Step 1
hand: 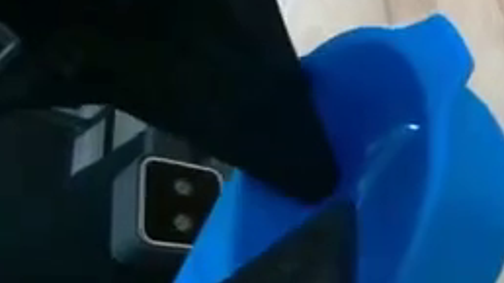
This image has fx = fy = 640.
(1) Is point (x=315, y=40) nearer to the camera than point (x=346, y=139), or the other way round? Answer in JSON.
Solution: {"answer": "point (x=346, y=139)"}
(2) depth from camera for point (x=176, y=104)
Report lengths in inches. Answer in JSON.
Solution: {"answer_in": 5.2}
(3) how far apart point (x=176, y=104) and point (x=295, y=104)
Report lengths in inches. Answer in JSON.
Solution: {"answer_in": 1.0}
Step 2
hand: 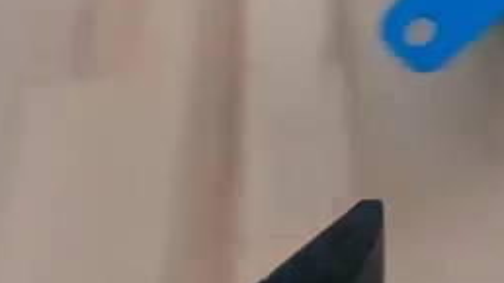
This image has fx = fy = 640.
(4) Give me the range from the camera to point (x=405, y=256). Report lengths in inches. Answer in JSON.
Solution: {"answer_in": 8.8}
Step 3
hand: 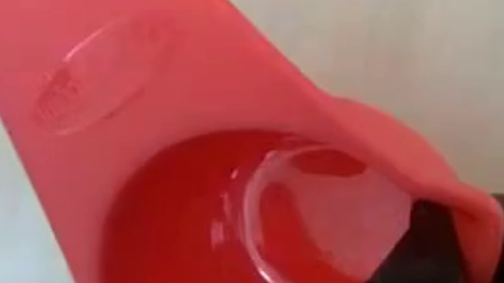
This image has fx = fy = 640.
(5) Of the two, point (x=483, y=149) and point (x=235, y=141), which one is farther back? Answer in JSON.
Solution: {"answer": "point (x=483, y=149)"}
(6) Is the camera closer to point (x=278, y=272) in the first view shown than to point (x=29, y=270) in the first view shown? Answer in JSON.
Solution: {"answer": true}
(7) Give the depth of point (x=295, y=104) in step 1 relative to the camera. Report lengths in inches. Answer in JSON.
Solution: {"answer_in": 5.5}
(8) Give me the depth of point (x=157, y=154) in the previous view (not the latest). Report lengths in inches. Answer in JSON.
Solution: {"answer_in": 10.5}
